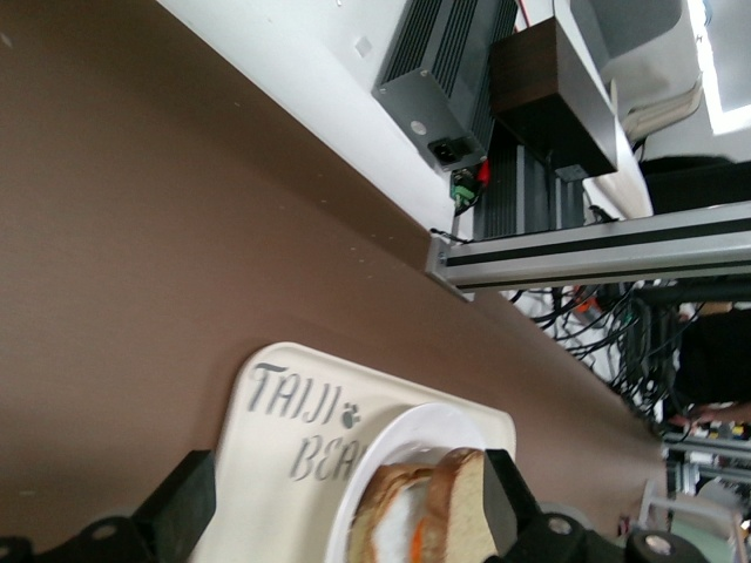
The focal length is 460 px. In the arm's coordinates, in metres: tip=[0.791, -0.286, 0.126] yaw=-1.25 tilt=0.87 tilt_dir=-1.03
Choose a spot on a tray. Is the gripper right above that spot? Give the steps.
Tray: at (277, 463)
Spot straight below the gripper: (178, 414)
Offset right in the image ~ 0.066 m
Offset up in the image ~ -0.042 m
Image right, in the arm's axes = (cos(yaw), sin(yaw)) = (cos(-1.25), sin(-1.25)) = (0.315, -0.949)
Image up, in the arm's axes = (-sin(yaw), cos(yaw)) = (0.949, 0.315)
Move = offset right * image right + offset up * image up = 0.066 * (0.315, -0.949) + (-0.042) * (0.949, 0.315) = (-0.019, -0.076) m
New position = tip + move = (0.791, -0.286) + (-0.019, -0.076) = (0.772, -0.362) m
Length of the move = sqrt((-0.019)**2 + (-0.076)**2) = 0.078 m
Lined up (within 0.02 m)? 0.078 >= 0.02, so no
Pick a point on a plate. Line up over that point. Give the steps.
Plate: at (404, 439)
Spot straight below the gripper: (178, 414)
Offset right in the image ~ 0.185 m
Offset up in the image ~ -0.047 m
Image right, in the arm's axes = (cos(yaw), sin(yaw)) = (cos(-1.25), sin(-1.25)) = (0.315, -0.949)
Image up, in the arm's axes = (-sin(yaw), cos(yaw)) = (0.949, 0.315)
Move = offset right * image right + offset up * image up = 0.185 * (0.315, -0.949) + (-0.047) * (0.949, 0.315) = (0.014, -0.190) m
New position = tip + move = (0.791, -0.286) + (0.014, -0.190) = (0.805, -0.476) m
Length of the move = sqrt(0.014**2 + (-0.190)**2) = 0.191 m
Lined up before moving (within 0.02 m)? 0.191 >= 0.02, so no
